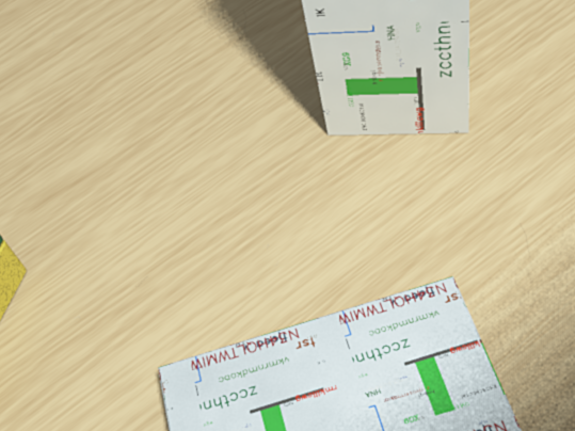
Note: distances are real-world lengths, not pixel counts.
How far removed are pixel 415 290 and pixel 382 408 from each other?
5.6 centimetres

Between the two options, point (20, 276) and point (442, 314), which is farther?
point (20, 276)

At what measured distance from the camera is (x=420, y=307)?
0.378 metres

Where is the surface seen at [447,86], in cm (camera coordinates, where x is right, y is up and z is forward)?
(7.8, 6.3, 43.7)

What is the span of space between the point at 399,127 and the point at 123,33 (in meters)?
0.196

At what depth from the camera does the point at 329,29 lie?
1.363 ft

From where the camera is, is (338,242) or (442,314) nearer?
(442,314)

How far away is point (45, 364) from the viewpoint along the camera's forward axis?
16.70 inches

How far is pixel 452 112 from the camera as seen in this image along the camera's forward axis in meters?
0.452

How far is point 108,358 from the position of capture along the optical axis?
0.420 meters

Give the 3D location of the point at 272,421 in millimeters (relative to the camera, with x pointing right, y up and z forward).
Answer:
(-6, -83, 358)

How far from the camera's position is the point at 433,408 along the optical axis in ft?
1.150

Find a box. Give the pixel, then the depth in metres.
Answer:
(346, 400), 0.359 metres

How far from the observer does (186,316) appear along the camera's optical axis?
0.427 m

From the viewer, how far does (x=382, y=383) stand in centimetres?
36.0

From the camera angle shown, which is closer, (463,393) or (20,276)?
(463,393)

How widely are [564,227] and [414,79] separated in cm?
10.1

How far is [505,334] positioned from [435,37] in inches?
5.46
